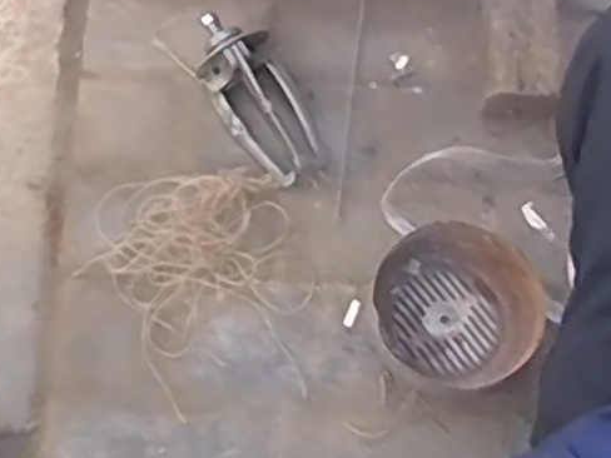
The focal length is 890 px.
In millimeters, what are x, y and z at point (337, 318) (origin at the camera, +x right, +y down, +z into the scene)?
(35, 99, 1001)

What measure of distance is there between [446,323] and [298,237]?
0.627 ft

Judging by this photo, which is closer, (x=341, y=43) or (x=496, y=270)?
(x=496, y=270)

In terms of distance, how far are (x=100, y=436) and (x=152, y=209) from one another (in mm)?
254

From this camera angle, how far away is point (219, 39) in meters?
1.052

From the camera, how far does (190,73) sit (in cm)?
108.4

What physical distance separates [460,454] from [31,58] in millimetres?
692

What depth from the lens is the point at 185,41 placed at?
1106 millimetres

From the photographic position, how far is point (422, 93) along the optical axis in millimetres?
1115

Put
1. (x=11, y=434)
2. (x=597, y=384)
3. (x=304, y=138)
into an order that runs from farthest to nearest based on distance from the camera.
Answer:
(x=304, y=138) → (x=11, y=434) → (x=597, y=384)

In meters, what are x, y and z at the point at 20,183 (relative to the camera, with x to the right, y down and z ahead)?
(-0.332, -0.053, 1.025)

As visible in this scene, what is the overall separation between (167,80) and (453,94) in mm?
357

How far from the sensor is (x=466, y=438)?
3.183ft

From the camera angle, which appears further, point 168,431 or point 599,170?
point 168,431

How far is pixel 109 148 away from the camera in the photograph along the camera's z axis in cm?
104.6

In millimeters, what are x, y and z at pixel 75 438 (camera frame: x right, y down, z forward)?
(-245, 223, 955)

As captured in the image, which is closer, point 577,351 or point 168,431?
point 577,351

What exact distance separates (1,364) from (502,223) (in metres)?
0.588

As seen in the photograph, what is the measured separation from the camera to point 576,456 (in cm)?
44.2

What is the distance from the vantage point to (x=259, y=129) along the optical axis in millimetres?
1059

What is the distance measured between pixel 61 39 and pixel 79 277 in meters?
0.319

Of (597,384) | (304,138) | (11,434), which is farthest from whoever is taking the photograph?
(304,138)

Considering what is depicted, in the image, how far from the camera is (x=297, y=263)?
1.019 meters
